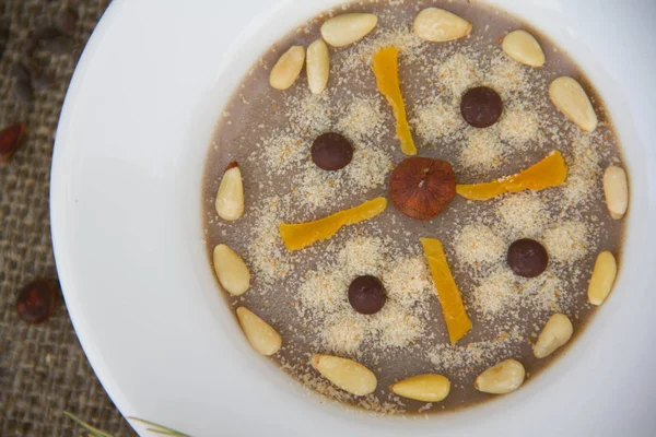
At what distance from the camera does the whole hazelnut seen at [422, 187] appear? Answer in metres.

0.241 m

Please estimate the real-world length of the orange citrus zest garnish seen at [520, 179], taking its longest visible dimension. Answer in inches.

1.2 in

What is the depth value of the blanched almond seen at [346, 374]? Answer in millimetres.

251 mm

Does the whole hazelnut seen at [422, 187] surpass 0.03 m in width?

No

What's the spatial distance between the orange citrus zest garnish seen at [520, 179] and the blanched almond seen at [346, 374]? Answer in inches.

2.7 in

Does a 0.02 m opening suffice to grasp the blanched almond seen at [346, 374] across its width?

Yes

